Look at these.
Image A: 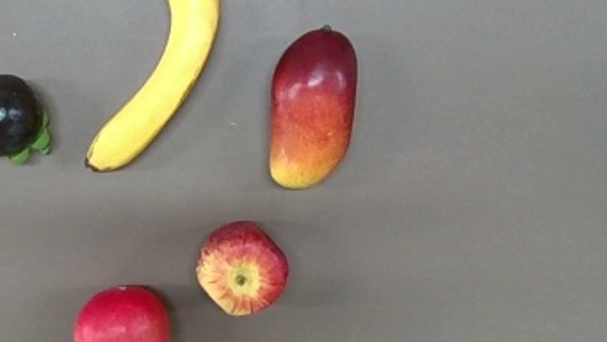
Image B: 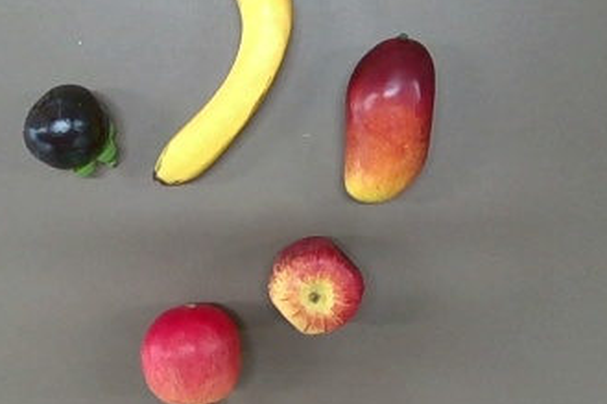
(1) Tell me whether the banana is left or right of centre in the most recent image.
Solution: left
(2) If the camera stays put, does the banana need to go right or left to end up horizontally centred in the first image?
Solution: right
